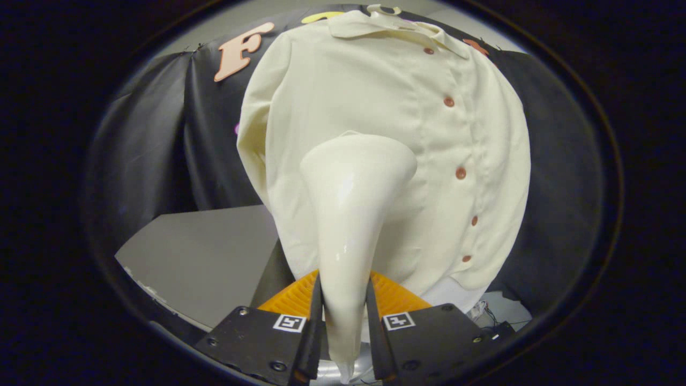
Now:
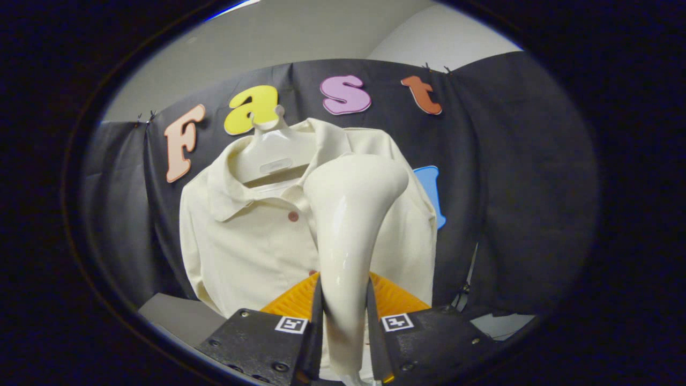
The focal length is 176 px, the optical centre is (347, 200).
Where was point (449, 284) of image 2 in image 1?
hidden
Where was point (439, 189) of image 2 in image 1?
hidden
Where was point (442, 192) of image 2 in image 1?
hidden
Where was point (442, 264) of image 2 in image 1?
hidden
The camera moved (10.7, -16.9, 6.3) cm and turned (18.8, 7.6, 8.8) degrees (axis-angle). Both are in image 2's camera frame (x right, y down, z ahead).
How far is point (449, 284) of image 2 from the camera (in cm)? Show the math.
Same point in image 1: hidden, so can't triangulate
Depth by eye: about 68.7 cm
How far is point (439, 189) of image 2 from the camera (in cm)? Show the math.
Same point in image 1: hidden, so can't triangulate
Depth by eye: about 67.4 cm
